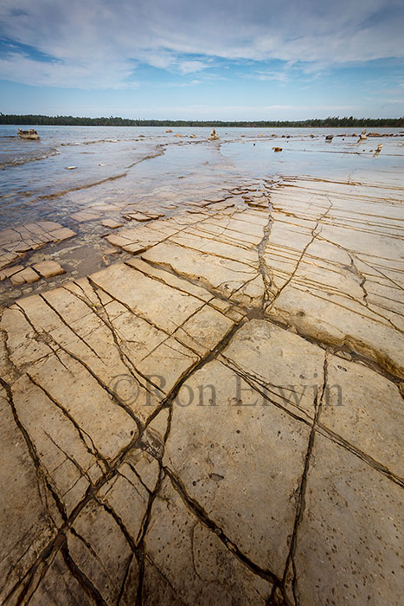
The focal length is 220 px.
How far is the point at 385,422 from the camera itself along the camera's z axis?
1341 millimetres

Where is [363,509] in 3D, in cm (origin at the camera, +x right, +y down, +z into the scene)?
(76, 97, 103)

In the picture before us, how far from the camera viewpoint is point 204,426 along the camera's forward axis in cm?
134

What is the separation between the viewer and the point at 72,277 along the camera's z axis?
278cm

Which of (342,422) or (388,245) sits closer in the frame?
(342,422)

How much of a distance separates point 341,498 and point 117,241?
3.77 meters

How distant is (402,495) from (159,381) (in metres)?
1.43

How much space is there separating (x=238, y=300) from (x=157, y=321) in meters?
0.85

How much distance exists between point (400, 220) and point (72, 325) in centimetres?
578

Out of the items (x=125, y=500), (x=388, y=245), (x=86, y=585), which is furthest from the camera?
(x=388, y=245)

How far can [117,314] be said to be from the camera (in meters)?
2.15

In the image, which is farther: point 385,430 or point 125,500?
point 385,430

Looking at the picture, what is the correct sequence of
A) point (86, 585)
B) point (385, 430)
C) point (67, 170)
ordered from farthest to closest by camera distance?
point (67, 170) → point (385, 430) → point (86, 585)

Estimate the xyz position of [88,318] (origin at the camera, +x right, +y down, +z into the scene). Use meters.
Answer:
(-1.08, 0.14, 2.11)

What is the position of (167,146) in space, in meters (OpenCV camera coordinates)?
(-3.08, -13.89, 19.59)

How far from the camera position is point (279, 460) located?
1.19m

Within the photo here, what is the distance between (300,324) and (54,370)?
2065 mm

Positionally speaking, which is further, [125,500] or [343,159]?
[343,159]

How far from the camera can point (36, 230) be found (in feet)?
13.1

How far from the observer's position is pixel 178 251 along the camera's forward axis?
318cm

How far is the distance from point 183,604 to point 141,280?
2.36 metres

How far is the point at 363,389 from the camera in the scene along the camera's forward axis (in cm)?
151

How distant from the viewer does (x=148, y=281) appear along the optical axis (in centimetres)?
260
